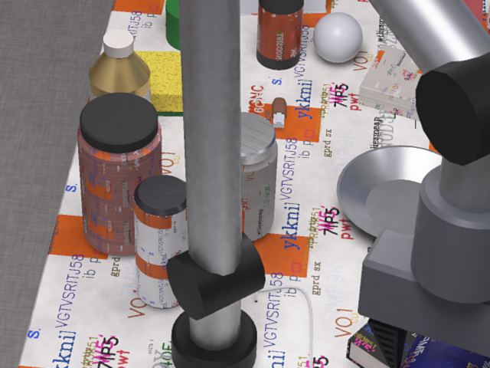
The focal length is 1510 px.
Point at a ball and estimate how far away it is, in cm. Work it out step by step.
Location: (338, 37)
Endpoints: (337, 12), (337, 62)
Apparent size = 62 - 12 = 50 px
True size ≈ 5.5 cm
Distance from the camera = focal length * true size / apparent size = 1510 * 5.5 / 50 = 166.1 cm
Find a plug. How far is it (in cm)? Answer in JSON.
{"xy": [279, 112], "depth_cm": 163.1}
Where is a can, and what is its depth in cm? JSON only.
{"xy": [158, 236], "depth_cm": 136.6}
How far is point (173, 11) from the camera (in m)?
1.697
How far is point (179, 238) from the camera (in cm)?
137.5
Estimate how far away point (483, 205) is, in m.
0.921
